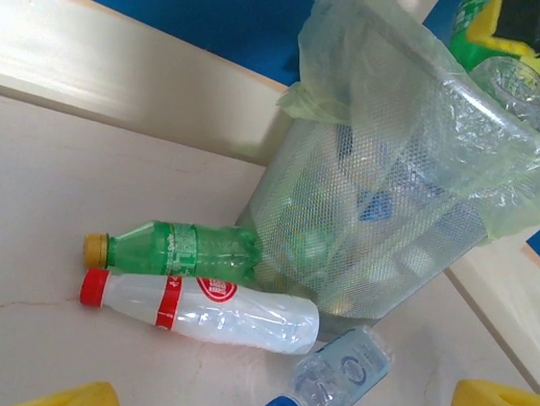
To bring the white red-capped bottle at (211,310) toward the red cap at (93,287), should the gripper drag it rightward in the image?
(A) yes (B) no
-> B
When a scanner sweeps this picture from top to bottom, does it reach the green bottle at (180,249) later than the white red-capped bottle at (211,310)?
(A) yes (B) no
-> B
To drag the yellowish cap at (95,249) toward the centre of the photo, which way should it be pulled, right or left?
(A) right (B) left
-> A
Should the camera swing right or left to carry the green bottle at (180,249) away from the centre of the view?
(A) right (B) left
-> A
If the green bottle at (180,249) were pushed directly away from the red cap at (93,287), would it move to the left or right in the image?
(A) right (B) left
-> A
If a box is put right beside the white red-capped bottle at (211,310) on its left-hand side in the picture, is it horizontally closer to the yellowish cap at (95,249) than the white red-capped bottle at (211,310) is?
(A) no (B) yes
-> B
